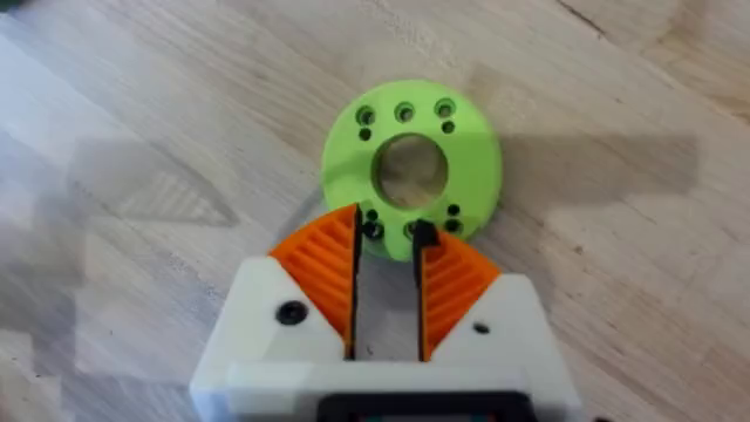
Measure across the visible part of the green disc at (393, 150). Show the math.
Actual span: about 8.5 cm
Endpoints: (349, 103), (472, 234)
Span in the image = sqrt((472 - 349)^2 + (234 - 103)^2) = 180 px
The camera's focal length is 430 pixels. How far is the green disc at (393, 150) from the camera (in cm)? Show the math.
Depth = focal length * actual span / span in the image = 430 * 8.5 / 180 = 20.3 cm
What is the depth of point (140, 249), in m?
0.25
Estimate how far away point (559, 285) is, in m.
0.22
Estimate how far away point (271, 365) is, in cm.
11.2
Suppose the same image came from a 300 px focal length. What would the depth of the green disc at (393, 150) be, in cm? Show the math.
Depth = focal length * actual span / span in the image = 300 * 8.5 / 180 = 14.2 cm
